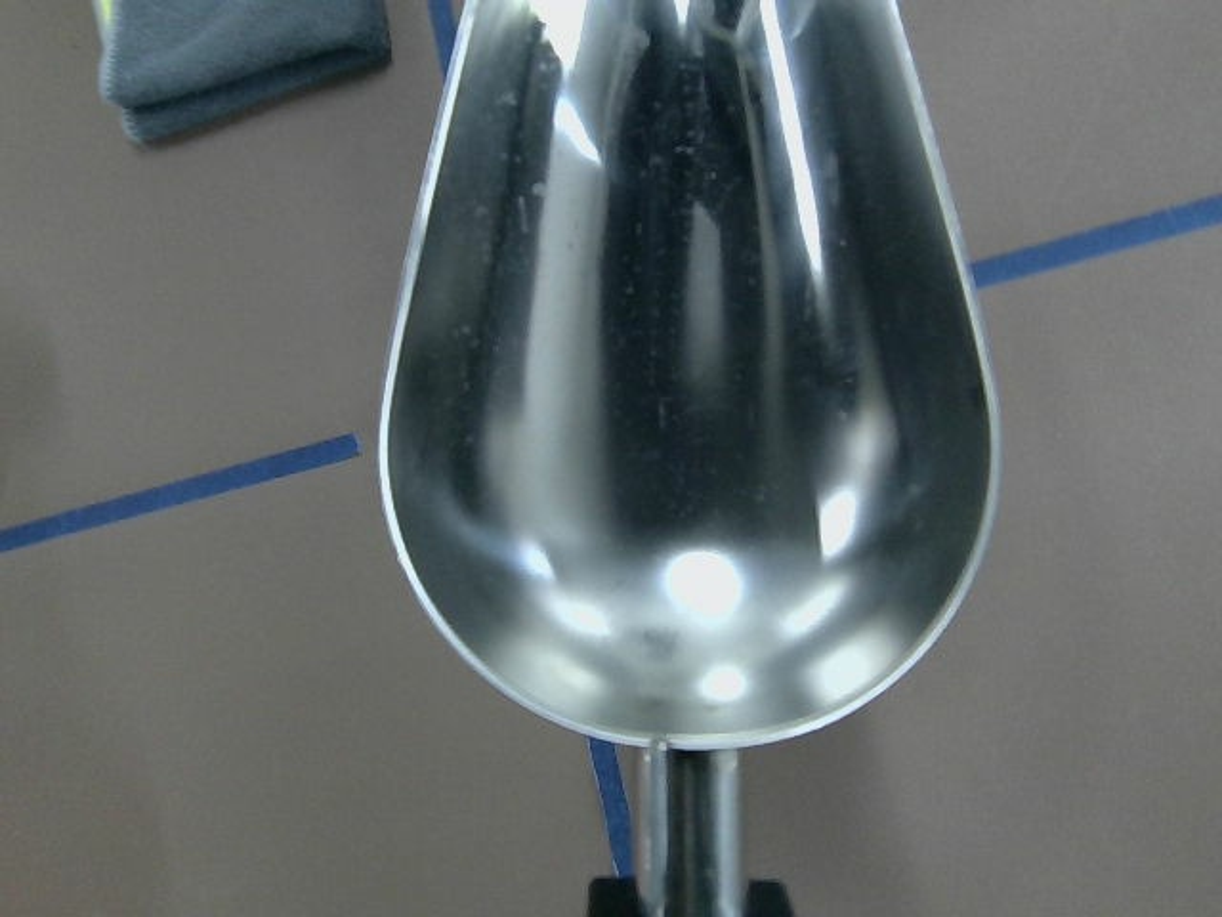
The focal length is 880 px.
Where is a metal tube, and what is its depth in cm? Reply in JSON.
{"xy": [690, 788], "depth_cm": 12.9}
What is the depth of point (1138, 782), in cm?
29.8
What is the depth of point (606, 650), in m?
0.16
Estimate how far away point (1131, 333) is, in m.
0.31
